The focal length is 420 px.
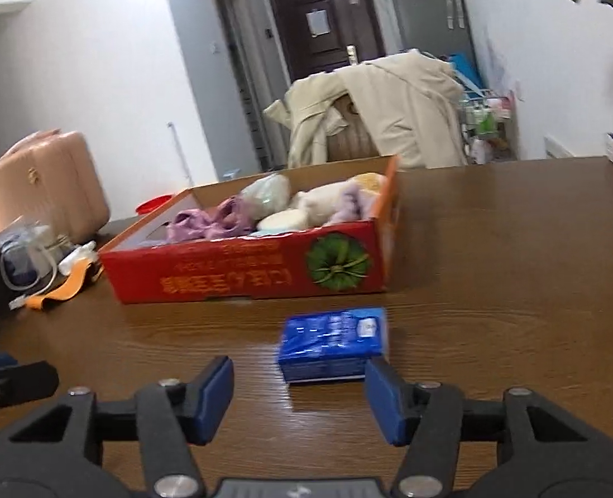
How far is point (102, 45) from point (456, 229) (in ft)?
10.630

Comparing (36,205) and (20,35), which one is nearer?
(36,205)

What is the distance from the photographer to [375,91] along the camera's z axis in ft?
3.639

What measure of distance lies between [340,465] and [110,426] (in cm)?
16.4

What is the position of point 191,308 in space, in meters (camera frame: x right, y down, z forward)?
(-0.120, 0.061, 0.420)

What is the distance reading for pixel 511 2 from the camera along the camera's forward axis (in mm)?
1300

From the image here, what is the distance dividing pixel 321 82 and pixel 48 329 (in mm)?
1004

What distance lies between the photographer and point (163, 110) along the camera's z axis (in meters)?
2.828

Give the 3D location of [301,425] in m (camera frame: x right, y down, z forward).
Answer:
(-0.003, 0.111, 0.245)

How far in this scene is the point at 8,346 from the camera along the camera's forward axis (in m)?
0.438

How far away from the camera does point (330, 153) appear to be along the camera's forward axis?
3.945 ft

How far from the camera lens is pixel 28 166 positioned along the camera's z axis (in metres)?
0.652

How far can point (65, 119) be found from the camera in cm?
304.7

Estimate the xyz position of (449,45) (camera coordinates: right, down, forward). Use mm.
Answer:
(1023, -1469, 2593)

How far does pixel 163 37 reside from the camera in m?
2.566

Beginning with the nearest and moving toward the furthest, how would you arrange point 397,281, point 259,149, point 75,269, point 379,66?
point 397,281 → point 75,269 → point 379,66 → point 259,149

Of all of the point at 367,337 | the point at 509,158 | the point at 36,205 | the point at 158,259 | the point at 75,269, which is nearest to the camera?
the point at 367,337

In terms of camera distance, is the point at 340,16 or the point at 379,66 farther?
the point at 340,16

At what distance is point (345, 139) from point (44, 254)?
33.88 inches

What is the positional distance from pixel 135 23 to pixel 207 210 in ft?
8.980

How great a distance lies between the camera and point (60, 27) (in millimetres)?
2654

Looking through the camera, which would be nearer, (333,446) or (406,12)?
(333,446)

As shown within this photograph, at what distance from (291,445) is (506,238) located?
0.304 metres
